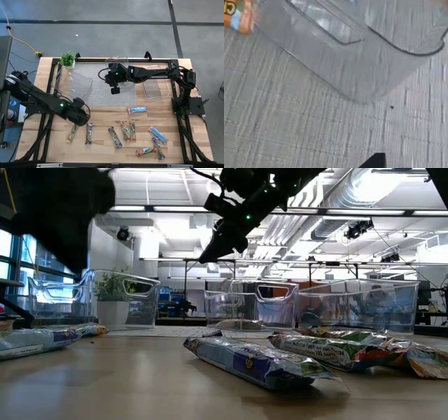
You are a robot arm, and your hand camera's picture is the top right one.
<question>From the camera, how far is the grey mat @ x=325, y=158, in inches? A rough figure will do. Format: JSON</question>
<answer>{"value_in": 10}</answer>
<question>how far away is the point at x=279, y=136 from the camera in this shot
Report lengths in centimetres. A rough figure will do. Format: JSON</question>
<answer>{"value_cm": 25}</answer>
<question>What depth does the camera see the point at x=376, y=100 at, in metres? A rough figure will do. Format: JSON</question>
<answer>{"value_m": 0.28}</answer>
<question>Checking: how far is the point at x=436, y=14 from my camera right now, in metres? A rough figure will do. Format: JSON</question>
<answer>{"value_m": 0.38}</answer>
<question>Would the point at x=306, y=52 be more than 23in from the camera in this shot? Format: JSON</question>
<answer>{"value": false}</answer>
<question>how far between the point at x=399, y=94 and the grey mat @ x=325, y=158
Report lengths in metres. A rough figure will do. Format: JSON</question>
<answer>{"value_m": 0.11}</answer>
